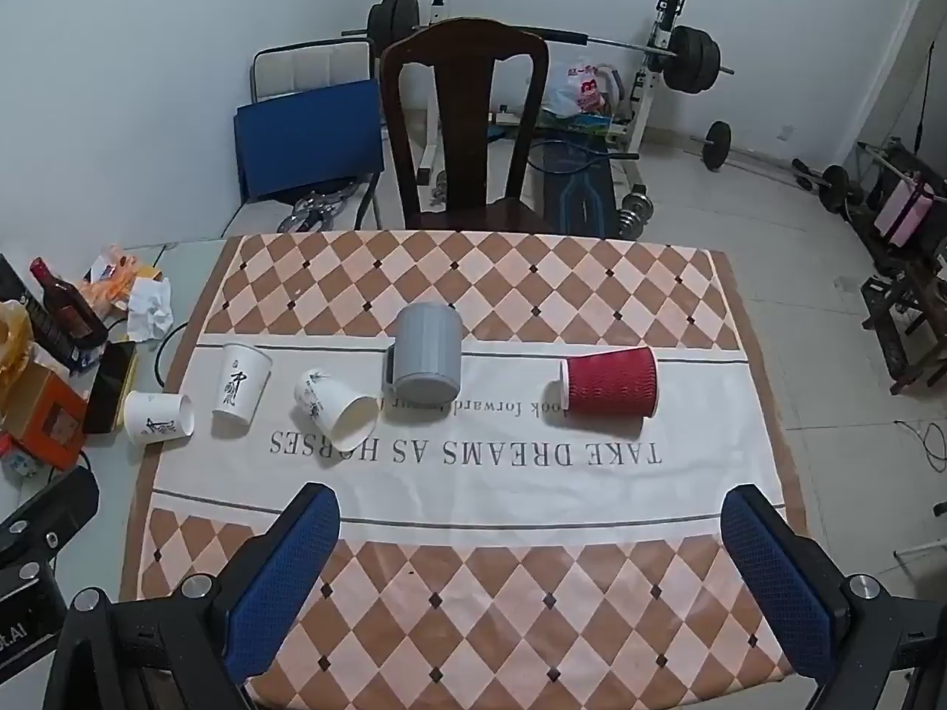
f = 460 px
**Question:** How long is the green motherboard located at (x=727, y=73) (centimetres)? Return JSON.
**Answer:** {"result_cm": null}

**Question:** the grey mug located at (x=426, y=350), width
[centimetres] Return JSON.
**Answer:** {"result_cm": 8.4}

